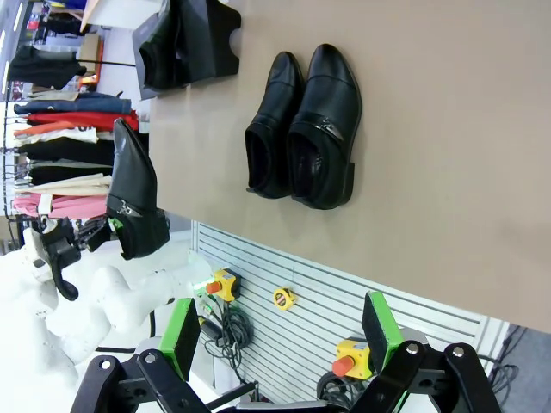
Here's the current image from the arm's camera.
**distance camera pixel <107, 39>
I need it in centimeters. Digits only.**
497.6

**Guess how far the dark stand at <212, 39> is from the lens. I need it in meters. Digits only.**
0.601

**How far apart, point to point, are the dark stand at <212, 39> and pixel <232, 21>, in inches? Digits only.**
3.0

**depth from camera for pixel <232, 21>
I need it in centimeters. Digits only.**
62.5

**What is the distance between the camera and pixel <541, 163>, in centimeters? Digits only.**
28.4

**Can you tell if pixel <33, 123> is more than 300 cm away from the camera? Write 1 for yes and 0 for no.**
0

